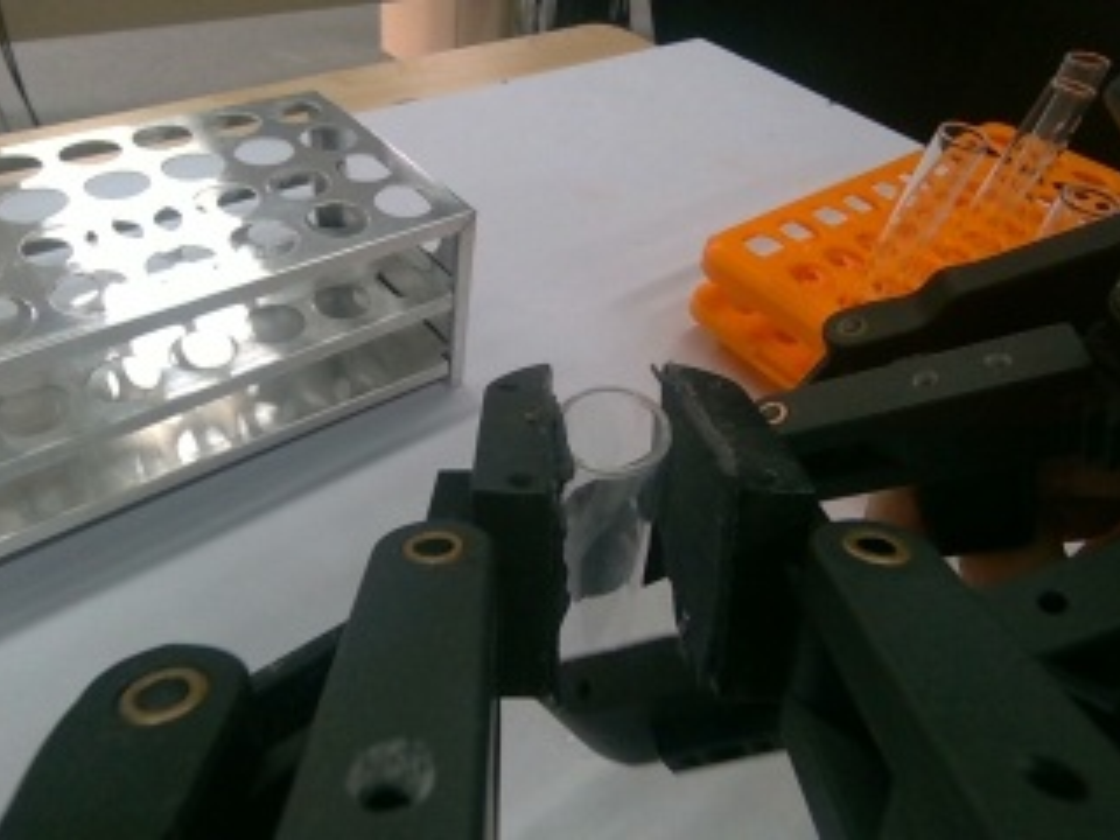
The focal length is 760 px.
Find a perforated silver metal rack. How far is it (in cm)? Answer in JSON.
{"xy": [103, 306], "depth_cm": 18.8}
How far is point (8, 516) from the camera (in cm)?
20.2
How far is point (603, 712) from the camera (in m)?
0.104
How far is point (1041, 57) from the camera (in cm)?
88.3
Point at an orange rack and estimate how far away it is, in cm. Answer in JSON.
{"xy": [789, 260], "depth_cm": 28.5}
